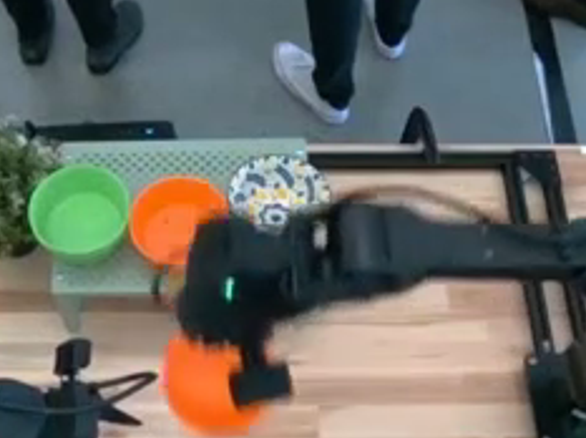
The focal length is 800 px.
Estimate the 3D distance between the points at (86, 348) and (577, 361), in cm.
55.0
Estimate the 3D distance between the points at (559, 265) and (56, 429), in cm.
47.3
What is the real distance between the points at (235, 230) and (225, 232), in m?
0.014
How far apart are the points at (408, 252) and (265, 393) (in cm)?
20.7
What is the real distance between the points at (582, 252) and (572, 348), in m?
0.324
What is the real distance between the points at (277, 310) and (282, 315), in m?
0.008
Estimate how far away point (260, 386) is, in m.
0.743
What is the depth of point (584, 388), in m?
0.894
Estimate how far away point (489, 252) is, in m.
0.627
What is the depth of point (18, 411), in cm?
71.4
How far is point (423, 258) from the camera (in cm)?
61.8
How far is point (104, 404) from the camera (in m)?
0.854
